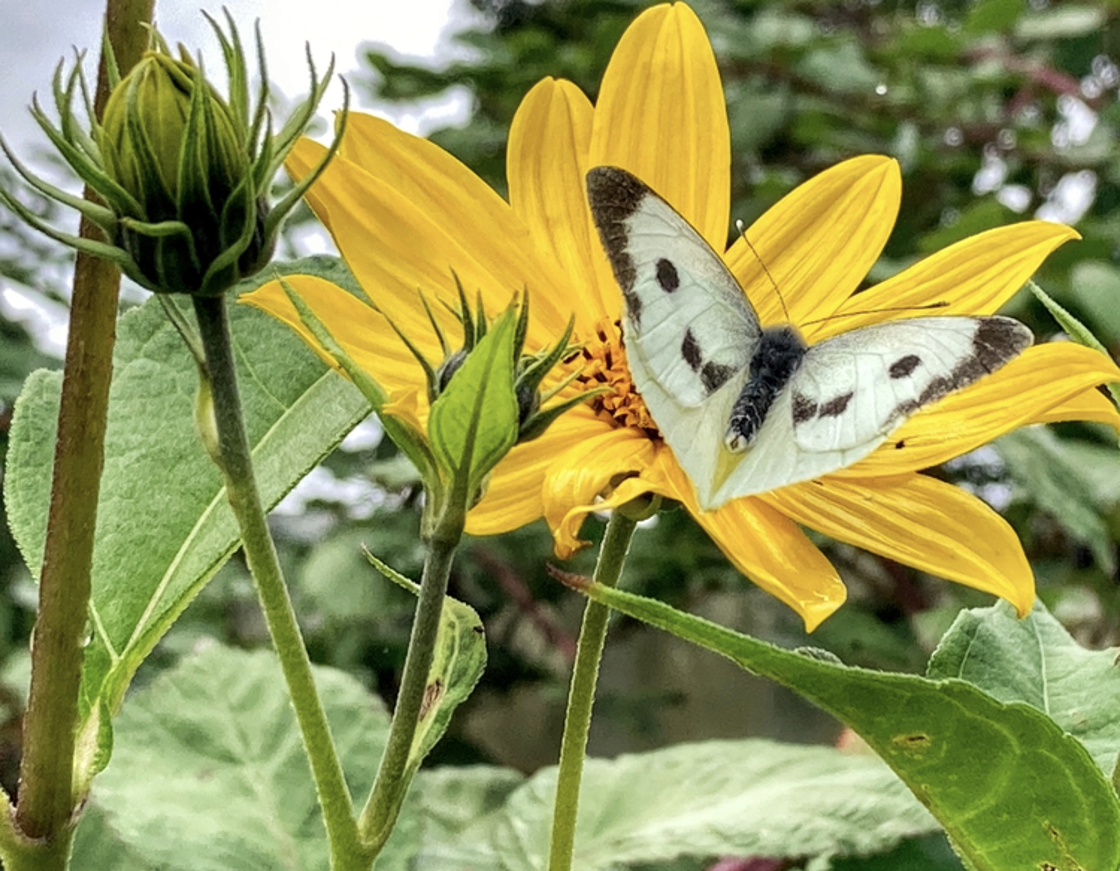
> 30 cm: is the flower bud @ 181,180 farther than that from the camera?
No.
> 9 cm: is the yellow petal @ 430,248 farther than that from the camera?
Yes.
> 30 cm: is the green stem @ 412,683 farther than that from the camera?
No.
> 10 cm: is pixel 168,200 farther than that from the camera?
Yes.
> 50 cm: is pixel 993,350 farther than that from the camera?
No.
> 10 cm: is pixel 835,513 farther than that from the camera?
Yes.
